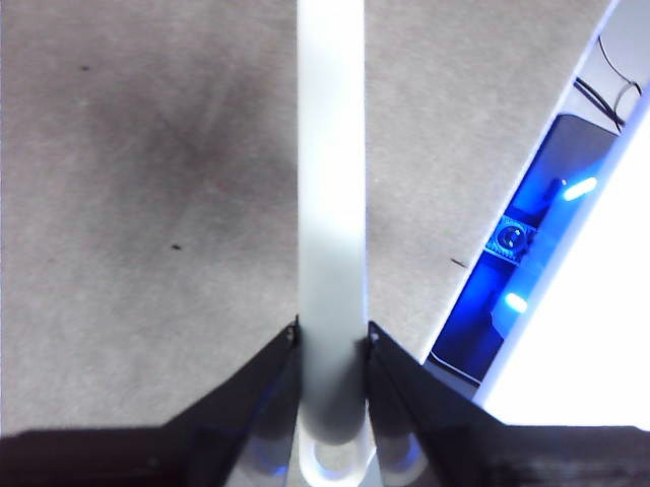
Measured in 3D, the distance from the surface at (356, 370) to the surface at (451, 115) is 177 mm.
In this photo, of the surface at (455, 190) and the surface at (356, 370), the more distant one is the surface at (455, 190).
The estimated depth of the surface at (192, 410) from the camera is 84 mm.
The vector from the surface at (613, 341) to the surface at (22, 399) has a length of 339 mm.
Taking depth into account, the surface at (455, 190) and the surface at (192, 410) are 198 mm apart.
